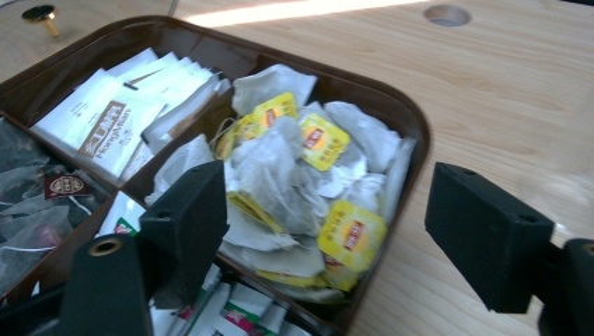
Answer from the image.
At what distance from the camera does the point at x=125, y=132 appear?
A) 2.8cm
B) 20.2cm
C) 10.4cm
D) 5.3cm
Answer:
B
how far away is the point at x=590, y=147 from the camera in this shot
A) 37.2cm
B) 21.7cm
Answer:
B
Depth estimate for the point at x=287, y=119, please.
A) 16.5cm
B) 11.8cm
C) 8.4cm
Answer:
A
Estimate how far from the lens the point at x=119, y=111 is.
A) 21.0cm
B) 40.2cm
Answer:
A
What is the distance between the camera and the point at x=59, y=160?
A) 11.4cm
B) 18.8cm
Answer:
B
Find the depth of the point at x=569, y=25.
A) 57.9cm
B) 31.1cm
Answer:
B
